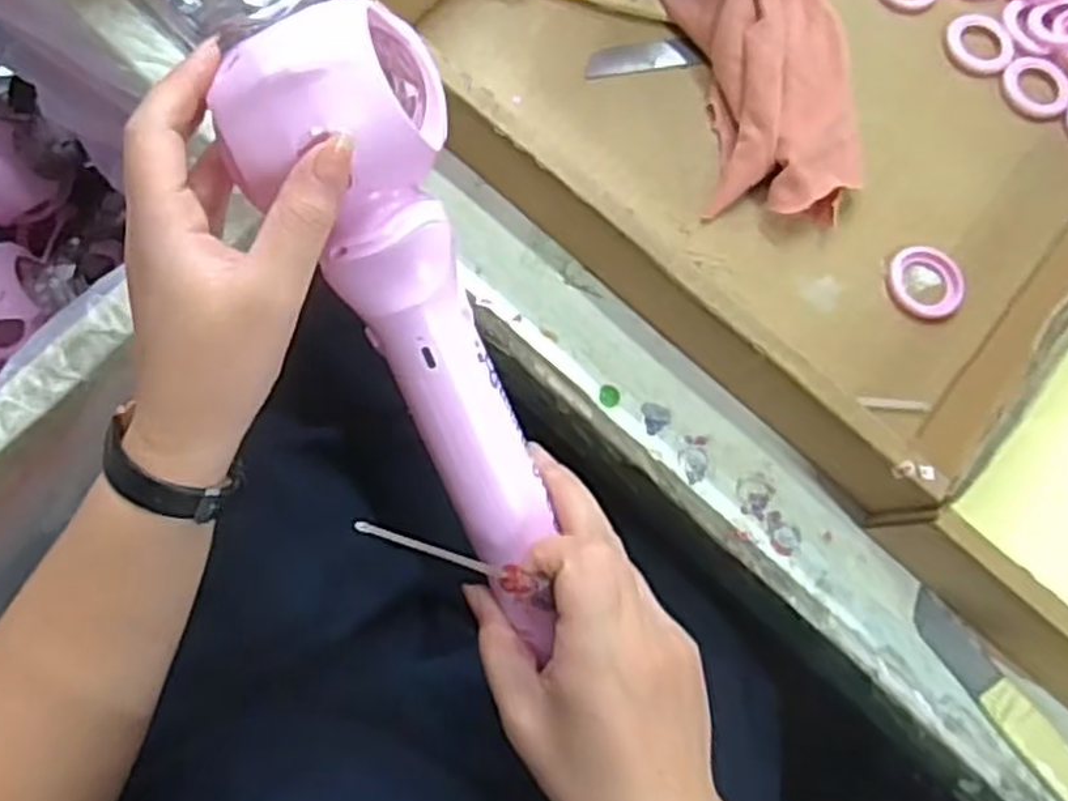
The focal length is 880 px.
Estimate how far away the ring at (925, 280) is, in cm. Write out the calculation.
Edge pixels: (884, 283), (966, 283)
Real size ≈ 4.1 cm
Size in the image = 966 - 884 = 82 px
Depth = focal length · real size / size in the image = 880 · 4.1 / 82 = 44.0 cm
